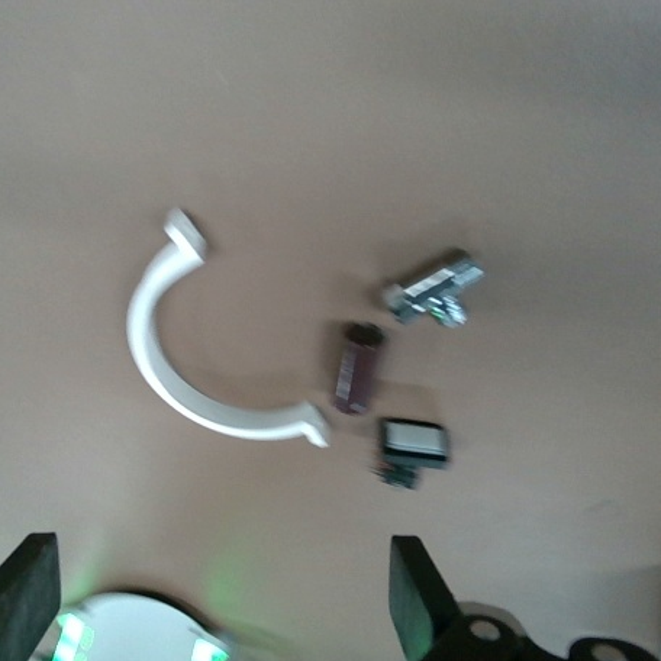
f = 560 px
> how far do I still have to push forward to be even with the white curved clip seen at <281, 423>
0.263m forward.
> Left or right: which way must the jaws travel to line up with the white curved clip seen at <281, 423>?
Pretty sure it's right.
